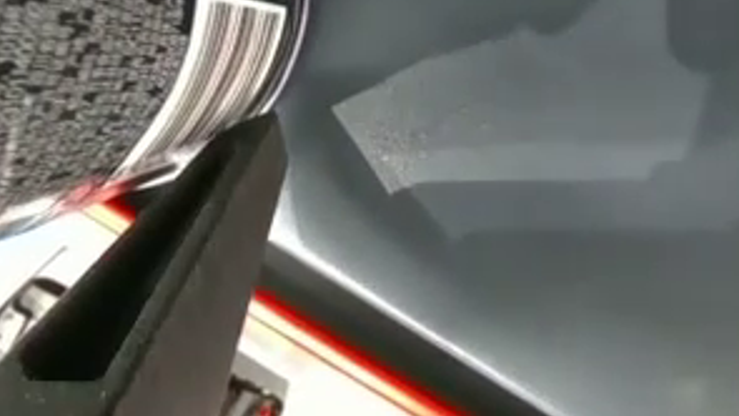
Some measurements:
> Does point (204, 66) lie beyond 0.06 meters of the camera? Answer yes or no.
yes
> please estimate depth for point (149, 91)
0.105 meters
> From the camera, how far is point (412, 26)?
0.146 meters
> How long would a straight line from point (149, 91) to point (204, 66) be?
0.011 meters
